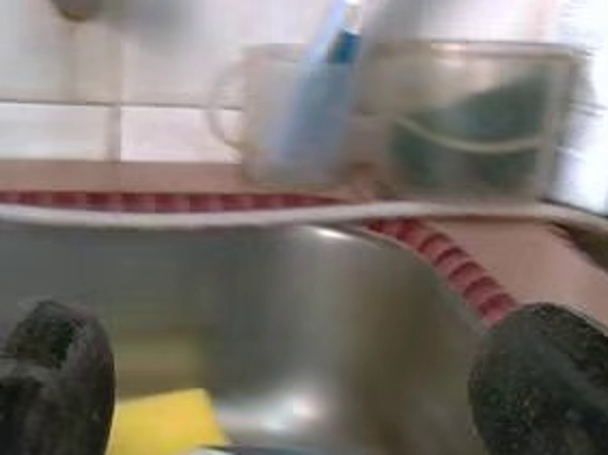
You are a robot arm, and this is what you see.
Prompt: Say the depth of the point at (270, 300).
Response: 0.512 meters

Prompt: How far away from the viewer does the yellow sponge at (149, 434) sit?
Response: 0.483 meters

Prompt: What distance is there between the yellow sponge at (149, 434) and the point at (391, 65)?
Response: 0.247 meters

Prompt: Guess how far the point at (507, 145) is from the lens.
Response: 0.491 meters

Prompt: Give me the range from the camera to the point at (391, 65).
Response: 0.493 meters

